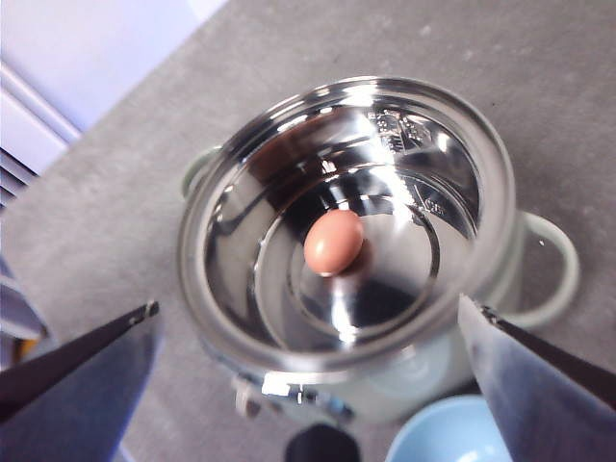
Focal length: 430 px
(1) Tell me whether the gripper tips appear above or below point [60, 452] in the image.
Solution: above
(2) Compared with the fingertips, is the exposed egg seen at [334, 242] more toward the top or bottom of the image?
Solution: top
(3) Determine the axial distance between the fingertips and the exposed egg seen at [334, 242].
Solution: 7.6 in
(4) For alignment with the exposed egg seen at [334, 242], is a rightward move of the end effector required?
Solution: yes
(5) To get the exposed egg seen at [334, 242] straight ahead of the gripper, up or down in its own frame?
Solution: down
